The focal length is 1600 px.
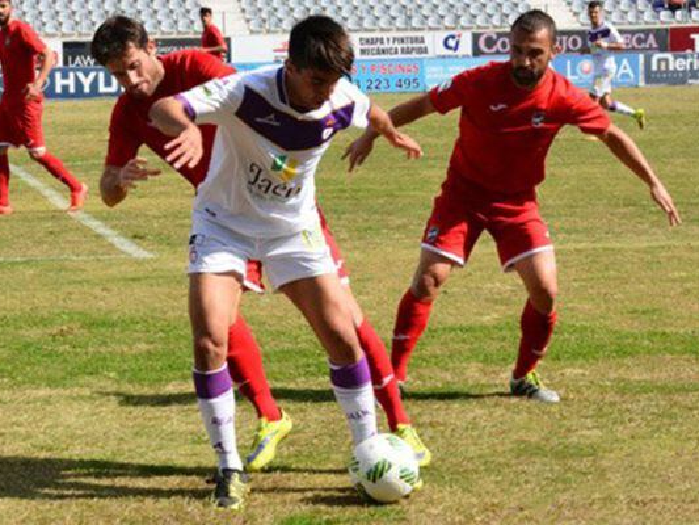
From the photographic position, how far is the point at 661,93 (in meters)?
44.1

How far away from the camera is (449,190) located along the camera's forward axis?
8.65m

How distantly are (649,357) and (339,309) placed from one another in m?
3.41

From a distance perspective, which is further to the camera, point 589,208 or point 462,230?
point 589,208

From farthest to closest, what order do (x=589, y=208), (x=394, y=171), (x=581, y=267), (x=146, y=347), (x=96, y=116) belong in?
(x=96, y=116) > (x=394, y=171) > (x=589, y=208) > (x=581, y=267) > (x=146, y=347)

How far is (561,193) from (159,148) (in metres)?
11.8

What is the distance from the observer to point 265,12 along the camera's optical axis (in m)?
55.3

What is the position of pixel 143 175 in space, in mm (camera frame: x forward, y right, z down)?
(6320, -814, -345)

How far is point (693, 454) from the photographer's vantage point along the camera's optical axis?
7147 millimetres

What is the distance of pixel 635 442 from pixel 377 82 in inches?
1647

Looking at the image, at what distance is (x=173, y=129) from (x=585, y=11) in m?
53.5

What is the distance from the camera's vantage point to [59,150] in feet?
84.7

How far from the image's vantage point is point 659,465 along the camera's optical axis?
22.9 ft

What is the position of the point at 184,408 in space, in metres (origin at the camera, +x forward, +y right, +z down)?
(8.29, -0.86, 0.76)

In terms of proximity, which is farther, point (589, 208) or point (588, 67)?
point (588, 67)

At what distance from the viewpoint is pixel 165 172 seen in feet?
72.7

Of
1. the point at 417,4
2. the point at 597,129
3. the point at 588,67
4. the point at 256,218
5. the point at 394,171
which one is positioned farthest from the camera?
the point at 417,4

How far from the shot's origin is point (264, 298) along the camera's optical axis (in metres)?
11.7

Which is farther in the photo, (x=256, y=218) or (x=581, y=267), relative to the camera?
(x=581, y=267)

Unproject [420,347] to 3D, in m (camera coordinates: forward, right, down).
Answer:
(9.89, 0.44, 0.52)

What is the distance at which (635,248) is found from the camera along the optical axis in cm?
1406

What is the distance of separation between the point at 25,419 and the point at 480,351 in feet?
9.76

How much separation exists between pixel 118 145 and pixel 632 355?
359 centimetres
